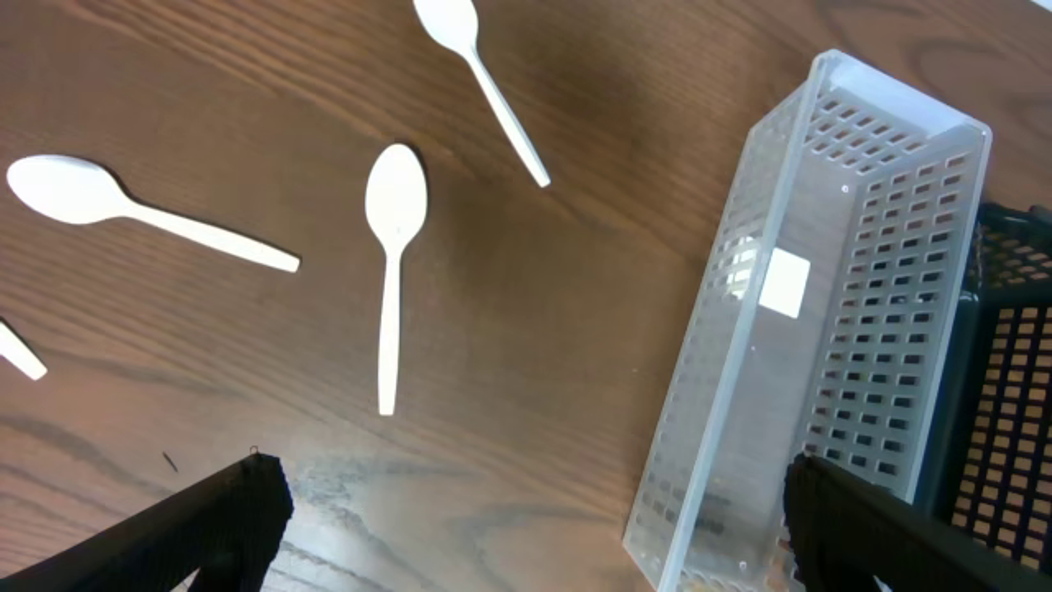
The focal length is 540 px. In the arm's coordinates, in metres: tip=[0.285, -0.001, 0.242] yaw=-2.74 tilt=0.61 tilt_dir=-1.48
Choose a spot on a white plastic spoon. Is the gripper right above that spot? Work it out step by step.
White plastic spoon: pixel (17, 351)
Going straight down, the gripper lands at: (445, 395)
Offset right in the picture ≈ -0.239 m
Offset up in the picture ≈ 0.025 m
Picture right, in the arm's axes = (cos(yaw), sin(yaw)) = (cos(-2.74), sin(-2.74)) = (-0.920, -0.391)
Picture up, in the arm's axes = (-sin(yaw), cos(yaw)) = (0.391, -0.920)
Move = offset right × picture right + offset up × picture up = -0.239 × (-0.920, -0.391) + 0.025 × (0.391, -0.920) = (0.230, 0.070) m
Goal = tip + move = (0.285, -0.001) + (0.230, 0.070) = (0.515, 0.069) m
Distance to move = √(0.230² + 0.070²) = 0.240 m
Lined up (within 0.02 m)? 0.240 ≥ 0.02, so no
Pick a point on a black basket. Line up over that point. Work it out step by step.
Black basket: pixel (983, 490)
Going straight down, the gripper lands at: (445, 395)
Offset right in the picture ≈ 0.367 m
Offset up in the picture ≈ -0.066 m
Picture right, in the arm's axes = (cos(yaw), sin(yaw)) = (cos(-2.74), sin(-2.74)) = (-0.920, -0.391)
Picture up, in the arm's axes = (-sin(yaw), cos(yaw)) = (0.391, -0.920)
Move = offset right × picture right + offset up × picture up = 0.367 × (-0.920, -0.391) + (-0.066) × (0.391, -0.920) = (-0.363, -0.083) m
Goal = tip + move = (0.285, -0.001) + (-0.363, -0.083) = (-0.078, -0.084) m
Distance to move = √((-0.363)² + (-0.083)²) = 0.372 m
Lined up already (within 0.02 m)? 0.372 ≥ 0.02, so no
